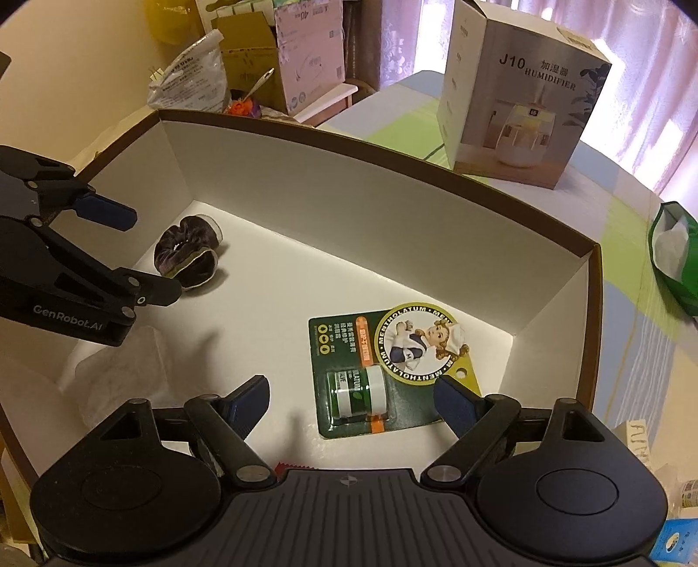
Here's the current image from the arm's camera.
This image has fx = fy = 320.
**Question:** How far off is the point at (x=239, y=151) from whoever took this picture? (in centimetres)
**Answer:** Roughly 21.8 cm from the viewpoint.

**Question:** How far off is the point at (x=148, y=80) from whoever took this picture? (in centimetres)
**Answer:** Roughly 100.6 cm from the viewpoint.

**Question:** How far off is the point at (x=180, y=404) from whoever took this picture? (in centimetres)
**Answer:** Roughly 21.3 cm from the viewpoint.

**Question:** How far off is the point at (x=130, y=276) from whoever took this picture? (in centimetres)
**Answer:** Roughly 14.2 cm from the viewpoint.

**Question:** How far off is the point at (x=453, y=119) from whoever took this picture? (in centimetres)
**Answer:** Roughly 31.0 cm from the viewpoint.

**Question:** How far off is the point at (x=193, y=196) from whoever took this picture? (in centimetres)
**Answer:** Roughly 30.9 cm from the viewpoint.

